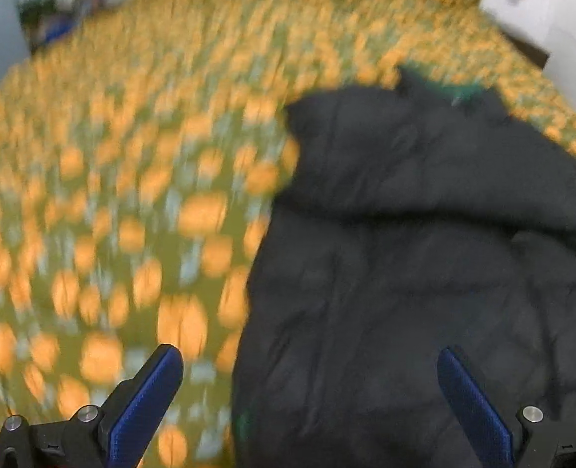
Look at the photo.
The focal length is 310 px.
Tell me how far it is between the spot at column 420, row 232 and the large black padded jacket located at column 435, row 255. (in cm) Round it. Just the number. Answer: 3
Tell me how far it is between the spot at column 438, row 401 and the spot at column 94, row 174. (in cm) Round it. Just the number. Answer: 42
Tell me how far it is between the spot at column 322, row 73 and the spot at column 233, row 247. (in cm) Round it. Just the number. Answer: 35
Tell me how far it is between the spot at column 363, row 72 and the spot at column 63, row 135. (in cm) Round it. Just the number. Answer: 51
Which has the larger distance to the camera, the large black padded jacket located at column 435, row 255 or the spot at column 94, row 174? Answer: spot at column 94, row 174
